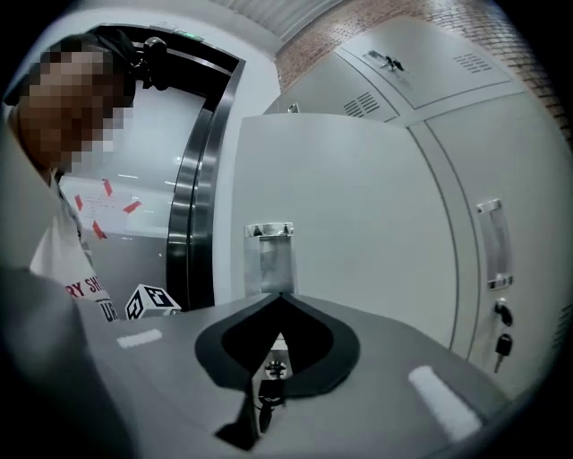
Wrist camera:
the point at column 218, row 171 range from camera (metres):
0.548
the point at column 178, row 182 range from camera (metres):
0.588
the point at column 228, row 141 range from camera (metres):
0.611
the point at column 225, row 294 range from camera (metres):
0.469
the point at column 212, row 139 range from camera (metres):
0.546
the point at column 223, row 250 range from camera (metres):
0.509
